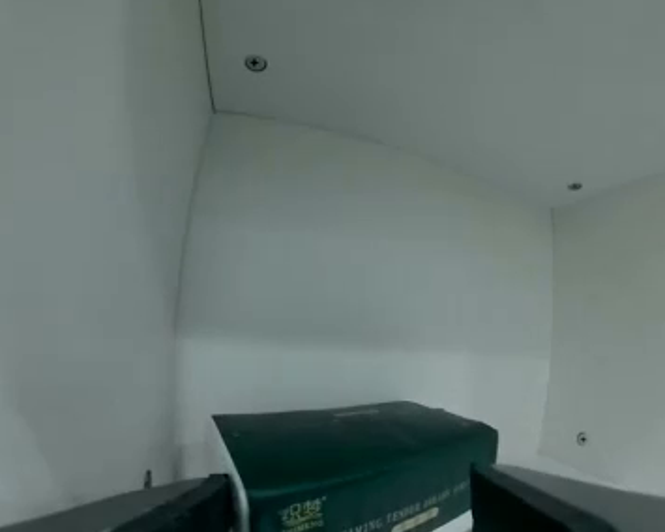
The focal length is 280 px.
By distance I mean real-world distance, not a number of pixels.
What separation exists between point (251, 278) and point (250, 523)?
0.16 m

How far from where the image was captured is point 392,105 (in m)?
0.20

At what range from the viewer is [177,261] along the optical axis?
17.5 cm

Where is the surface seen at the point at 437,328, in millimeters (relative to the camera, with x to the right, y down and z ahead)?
(92, 53, 233)

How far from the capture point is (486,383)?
0.775 ft

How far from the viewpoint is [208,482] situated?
2.65 inches

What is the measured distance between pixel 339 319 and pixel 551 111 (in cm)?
22.4

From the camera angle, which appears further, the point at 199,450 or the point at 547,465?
the point at 547,465

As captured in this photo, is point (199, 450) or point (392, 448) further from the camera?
point (199, 450)

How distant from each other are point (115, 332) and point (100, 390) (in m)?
0.02

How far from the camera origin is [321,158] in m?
0.23

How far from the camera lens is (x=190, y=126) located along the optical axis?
16.4cm

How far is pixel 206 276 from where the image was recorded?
0.641 ft

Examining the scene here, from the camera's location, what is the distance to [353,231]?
229 mm

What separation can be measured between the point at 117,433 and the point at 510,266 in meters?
0.34

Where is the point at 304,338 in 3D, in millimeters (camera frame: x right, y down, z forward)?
(-21, 53, 204)

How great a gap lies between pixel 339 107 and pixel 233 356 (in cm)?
20.2

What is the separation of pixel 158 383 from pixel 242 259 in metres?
0.10

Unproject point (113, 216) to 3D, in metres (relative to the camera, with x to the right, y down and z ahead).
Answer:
(-0.080, -0.021, 0.092)

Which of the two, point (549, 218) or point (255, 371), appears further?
point (549, 218)

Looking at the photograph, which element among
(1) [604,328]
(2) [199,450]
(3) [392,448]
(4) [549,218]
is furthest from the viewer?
(4) [549,218]

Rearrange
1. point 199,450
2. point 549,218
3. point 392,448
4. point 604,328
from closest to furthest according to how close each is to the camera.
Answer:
point 392,448, point 199,450, point 604,328, point 549,218

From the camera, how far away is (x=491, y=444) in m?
0.13
